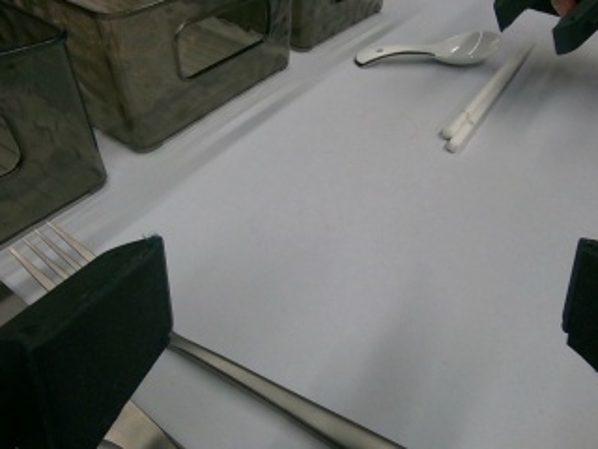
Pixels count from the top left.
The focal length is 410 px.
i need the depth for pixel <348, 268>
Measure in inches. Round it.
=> roughly 8 inches
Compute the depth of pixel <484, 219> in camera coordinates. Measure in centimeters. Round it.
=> roughly 23 centimeters
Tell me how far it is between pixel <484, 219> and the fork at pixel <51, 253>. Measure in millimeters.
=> roughly 221 millimeters
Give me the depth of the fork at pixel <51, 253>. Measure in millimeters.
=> roughly 190 millimeters
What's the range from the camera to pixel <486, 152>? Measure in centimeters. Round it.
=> roughly 27 centimeters
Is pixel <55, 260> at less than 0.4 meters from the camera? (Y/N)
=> Y
